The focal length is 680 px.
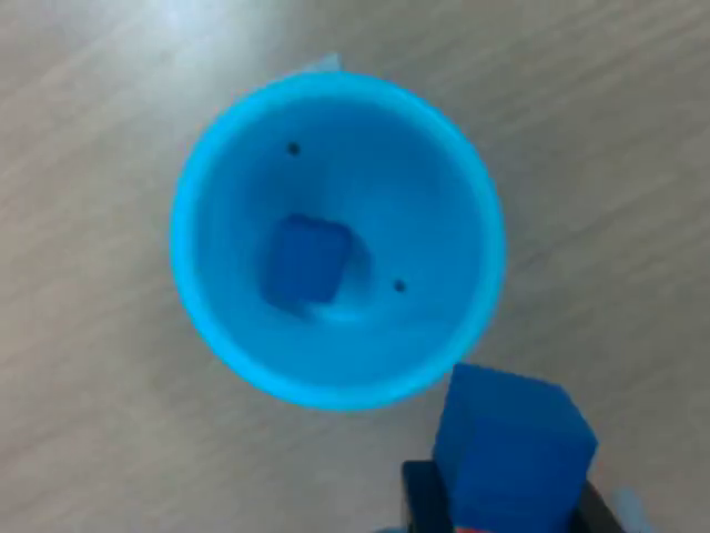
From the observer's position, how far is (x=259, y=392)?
0.954 ft

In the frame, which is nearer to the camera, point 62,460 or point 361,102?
point 361,102

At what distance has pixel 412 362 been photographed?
0.212 metres

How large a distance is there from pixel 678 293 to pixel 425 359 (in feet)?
0.416

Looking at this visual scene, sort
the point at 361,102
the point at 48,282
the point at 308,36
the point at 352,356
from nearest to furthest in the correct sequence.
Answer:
1. the point at 361,102
2. the point at 352,356
3. the point at 308,36
4. the point at 48,282

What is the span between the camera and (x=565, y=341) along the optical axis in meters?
0.279

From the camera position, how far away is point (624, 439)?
11.30 inches

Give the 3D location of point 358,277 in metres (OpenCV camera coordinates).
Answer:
(0.002, 0.003, 0.272)

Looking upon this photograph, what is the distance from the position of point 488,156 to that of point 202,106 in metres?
0.113

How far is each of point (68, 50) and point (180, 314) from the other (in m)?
0.112

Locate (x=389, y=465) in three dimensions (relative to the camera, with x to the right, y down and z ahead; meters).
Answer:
(0.016, 0.085, 0.295)

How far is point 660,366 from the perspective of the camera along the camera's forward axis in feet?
0.917

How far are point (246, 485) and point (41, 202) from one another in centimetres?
14.8

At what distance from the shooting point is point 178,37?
26.1 centimetres

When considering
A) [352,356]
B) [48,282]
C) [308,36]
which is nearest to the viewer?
[352,356]

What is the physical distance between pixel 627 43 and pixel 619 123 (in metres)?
0.029

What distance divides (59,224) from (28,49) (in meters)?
0.069

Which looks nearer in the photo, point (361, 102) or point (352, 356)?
point (361, 102)

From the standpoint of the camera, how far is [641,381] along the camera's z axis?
0.281 metres

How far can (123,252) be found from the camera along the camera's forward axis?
0.920ft

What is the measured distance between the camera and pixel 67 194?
0.276 m

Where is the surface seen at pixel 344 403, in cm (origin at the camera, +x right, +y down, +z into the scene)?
(-0.3, 4.2, 21.1)
